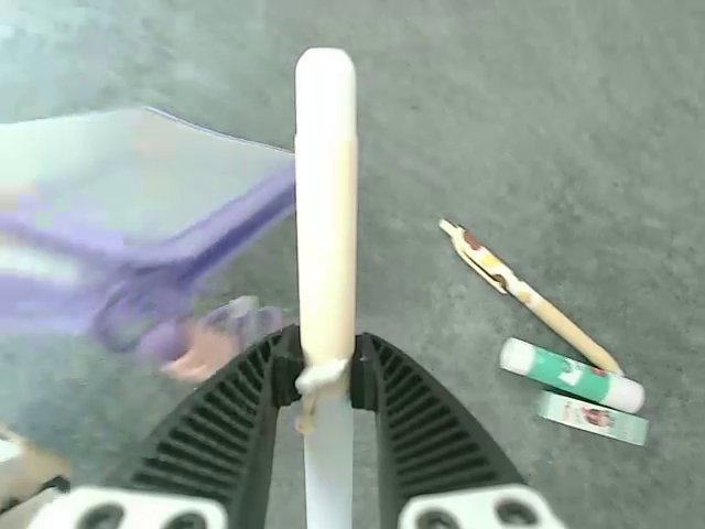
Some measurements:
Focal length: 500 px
what's the real distance point (692,305) to the cream patterned pen at (529,299)
Answer in centimetres. A rough figure will do. Answer in JSON.
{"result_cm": 10}
Determine the additional camera distance of the cream patterned pen at (529,299) over point (375,346). Answer in centimetres. A rough figure will do. Answer in JSON.
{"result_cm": 19}
Compared with point (249,274), is point (411,379) farther from the camera? Answer in JSON.
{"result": false}
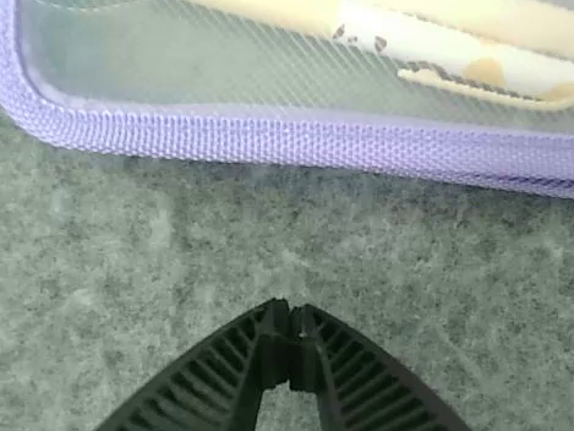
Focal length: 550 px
what's the real distance point (146,415) to point (12,86)
Answer in centimetres. A rough figure will do. Answer in JSON.
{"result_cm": 9}
Compared with point (146,415), is point (120,176) farther from the camera? Answer in JSON.
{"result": true}
